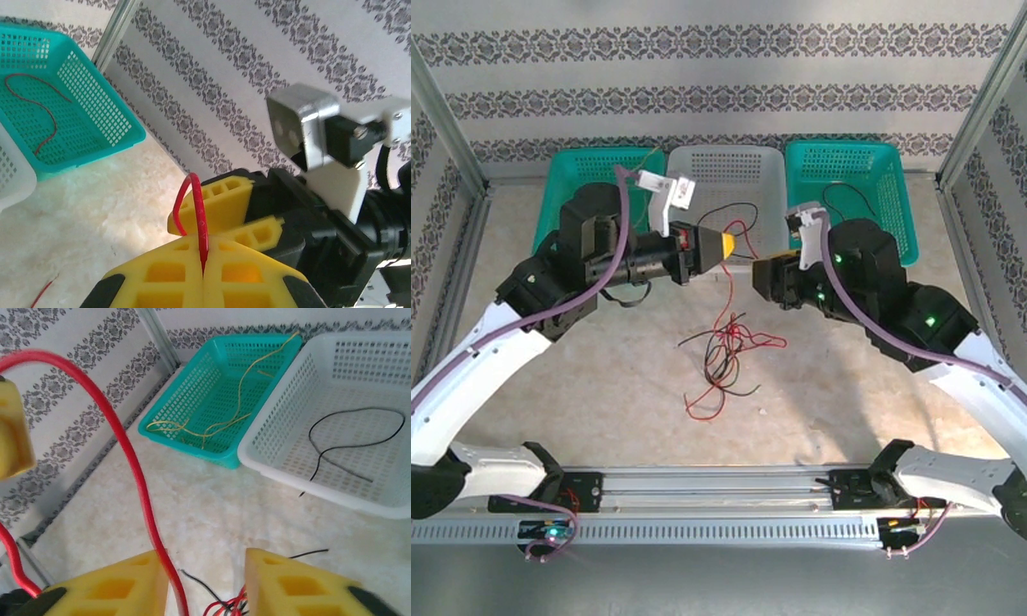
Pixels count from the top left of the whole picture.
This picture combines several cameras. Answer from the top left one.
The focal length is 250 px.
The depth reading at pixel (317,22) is 54.6 cm.
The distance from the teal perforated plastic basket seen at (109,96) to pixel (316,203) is 56.5 cm.
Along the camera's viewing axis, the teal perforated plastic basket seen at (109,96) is 60.7 cm out.
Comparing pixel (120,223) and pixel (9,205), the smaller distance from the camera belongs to pixel (9,205).
